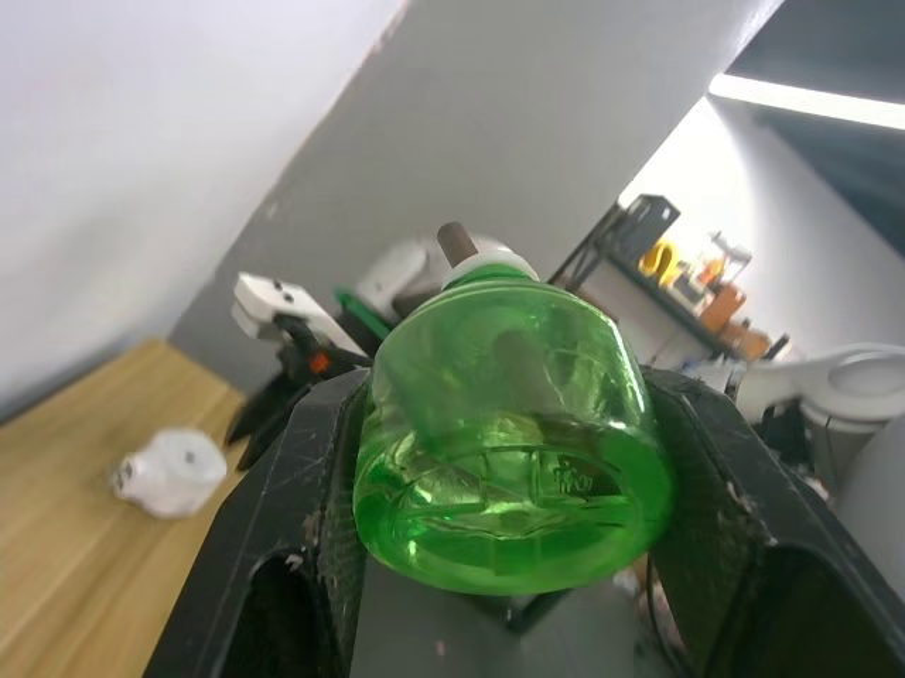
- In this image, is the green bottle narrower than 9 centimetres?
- yes
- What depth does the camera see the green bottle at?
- Looks like 7.2 centimetres.
